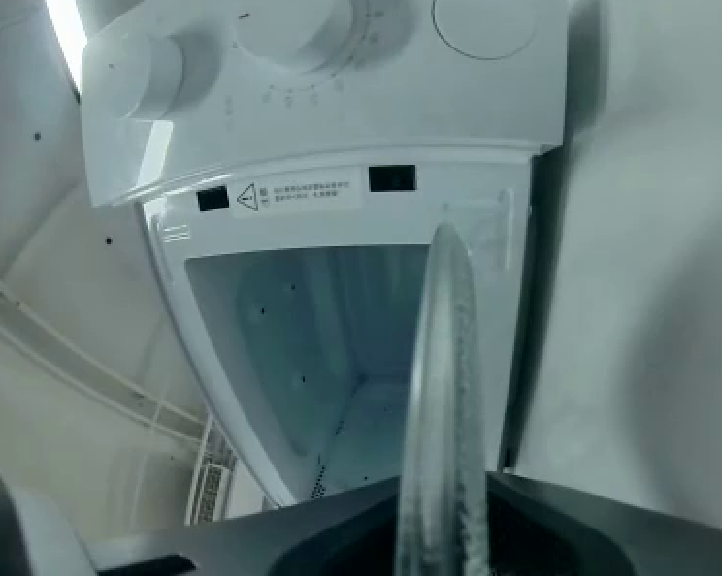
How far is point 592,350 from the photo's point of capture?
0.09m

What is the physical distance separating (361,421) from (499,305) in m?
0.33

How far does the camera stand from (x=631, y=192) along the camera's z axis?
0.223ft

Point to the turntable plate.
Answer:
(435, 507)

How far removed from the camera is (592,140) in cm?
8.9

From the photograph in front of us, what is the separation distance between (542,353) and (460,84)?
0.475 feet

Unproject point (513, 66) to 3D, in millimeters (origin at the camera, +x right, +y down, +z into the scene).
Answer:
(44, -77, 79)

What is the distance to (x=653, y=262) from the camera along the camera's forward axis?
5.9 centimetres

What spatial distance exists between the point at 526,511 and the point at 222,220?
0.634ft

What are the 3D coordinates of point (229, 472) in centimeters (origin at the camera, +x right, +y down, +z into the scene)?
(-138.3, 169.8, 258.1)

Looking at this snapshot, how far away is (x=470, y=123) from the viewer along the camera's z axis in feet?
0.30

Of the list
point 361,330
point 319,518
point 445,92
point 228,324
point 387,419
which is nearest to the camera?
point 319,518

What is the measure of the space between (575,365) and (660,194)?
0.285 feet

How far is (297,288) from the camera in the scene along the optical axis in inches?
14.71

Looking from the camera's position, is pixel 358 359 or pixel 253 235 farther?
pixel 358 359

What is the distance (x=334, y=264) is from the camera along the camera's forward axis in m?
0.43

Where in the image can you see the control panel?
[317, 41]

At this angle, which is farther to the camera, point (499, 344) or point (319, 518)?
point (499, 344)

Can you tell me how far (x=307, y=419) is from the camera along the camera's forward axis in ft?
1.13
